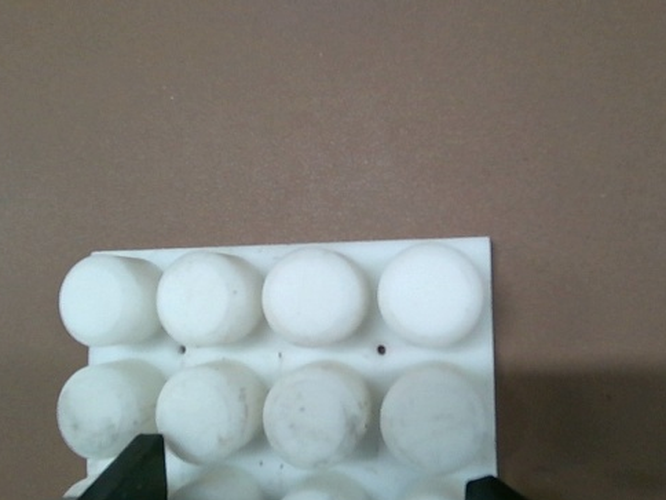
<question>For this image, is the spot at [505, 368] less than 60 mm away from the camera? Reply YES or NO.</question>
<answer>NO.</answer>
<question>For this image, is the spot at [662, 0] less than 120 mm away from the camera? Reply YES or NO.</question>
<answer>NO.</answer>
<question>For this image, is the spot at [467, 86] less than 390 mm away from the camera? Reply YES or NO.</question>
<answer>YES.</answer>
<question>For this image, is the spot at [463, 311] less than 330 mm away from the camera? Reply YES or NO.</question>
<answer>YES.</answer>
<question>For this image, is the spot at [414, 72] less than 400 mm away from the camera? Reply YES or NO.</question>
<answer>YES.</answer>
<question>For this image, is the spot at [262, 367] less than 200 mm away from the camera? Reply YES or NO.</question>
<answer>YES.</answer>
